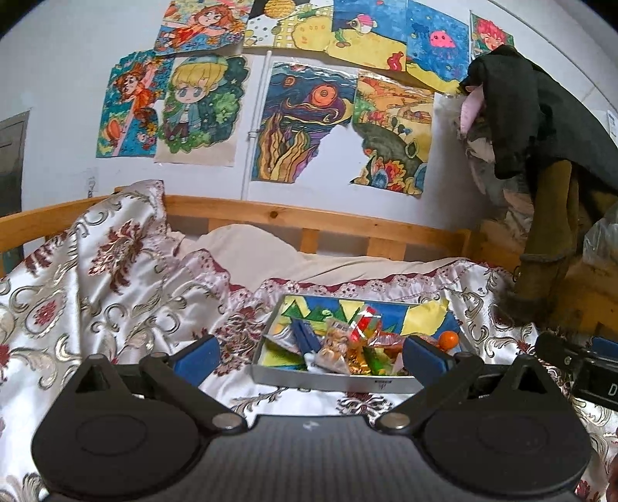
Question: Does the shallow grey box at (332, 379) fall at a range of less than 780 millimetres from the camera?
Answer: Yes

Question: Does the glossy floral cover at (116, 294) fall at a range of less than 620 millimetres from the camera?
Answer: Yes

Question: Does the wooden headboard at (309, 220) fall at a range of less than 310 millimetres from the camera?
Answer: No

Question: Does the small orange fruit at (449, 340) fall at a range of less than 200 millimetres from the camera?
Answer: No

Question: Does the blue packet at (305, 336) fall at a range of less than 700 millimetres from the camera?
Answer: Yes

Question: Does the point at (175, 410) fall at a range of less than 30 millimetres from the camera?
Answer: No

